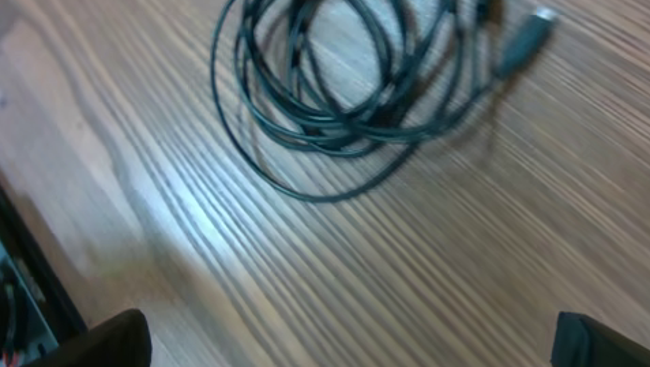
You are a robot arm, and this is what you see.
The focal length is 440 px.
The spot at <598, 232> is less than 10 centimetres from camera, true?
no
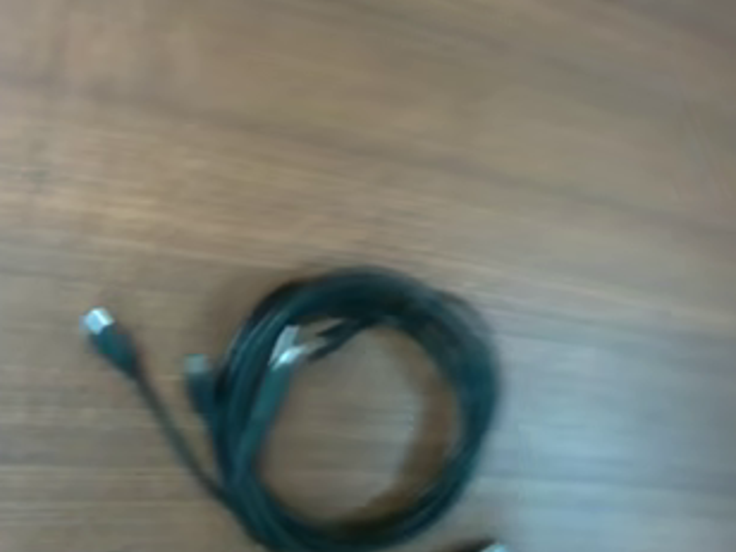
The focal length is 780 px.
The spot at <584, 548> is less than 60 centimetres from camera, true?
yes
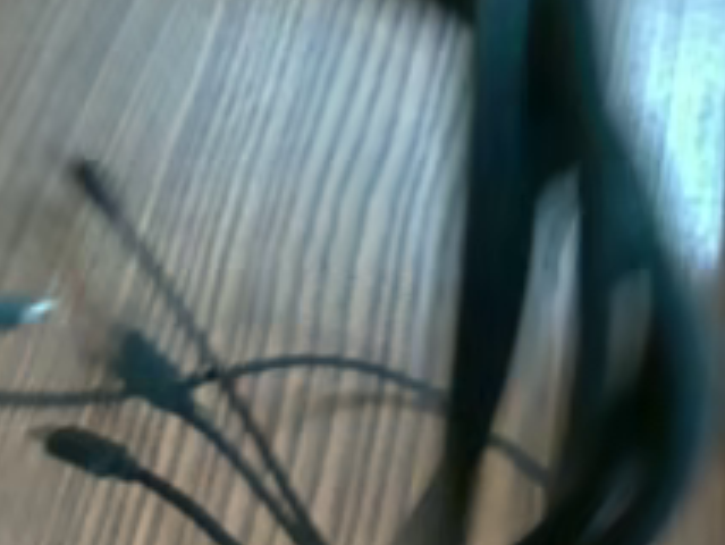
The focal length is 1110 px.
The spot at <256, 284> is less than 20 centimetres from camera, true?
no
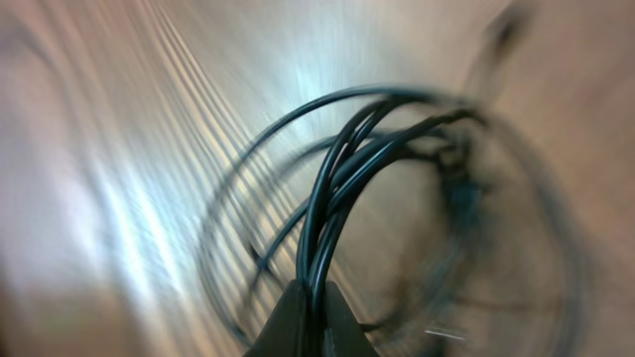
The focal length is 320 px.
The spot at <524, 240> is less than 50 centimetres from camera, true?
yes
